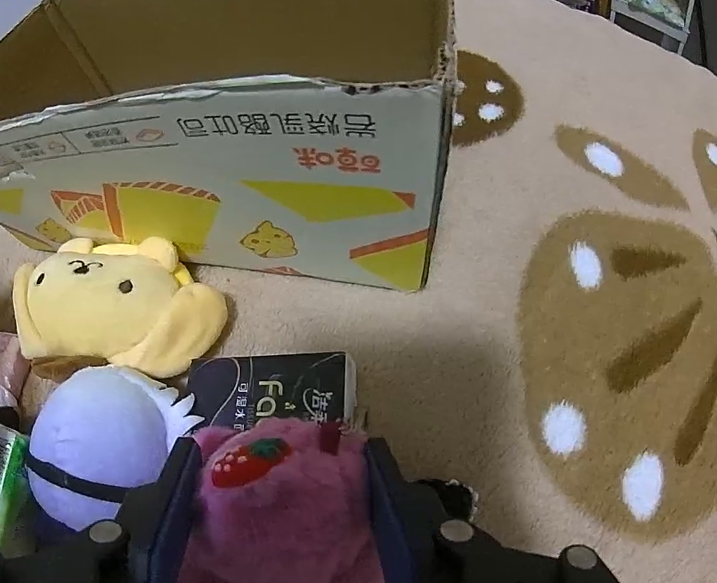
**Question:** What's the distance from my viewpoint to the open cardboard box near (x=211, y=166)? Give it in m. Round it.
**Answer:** It's 0.13 metres away.

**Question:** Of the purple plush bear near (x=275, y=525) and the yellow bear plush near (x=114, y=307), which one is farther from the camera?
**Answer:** Farther: the yellow bear plush

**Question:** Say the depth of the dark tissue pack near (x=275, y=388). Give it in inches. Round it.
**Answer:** It's 6 inches away.

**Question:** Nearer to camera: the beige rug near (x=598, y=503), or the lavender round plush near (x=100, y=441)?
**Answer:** The lavender round plush is closer to the camera.

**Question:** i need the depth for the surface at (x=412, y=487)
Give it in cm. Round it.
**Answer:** Roughly 9 centimetres from the viewpoint.

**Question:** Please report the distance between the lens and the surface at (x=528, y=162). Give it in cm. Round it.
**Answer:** 22 centimetres or so.

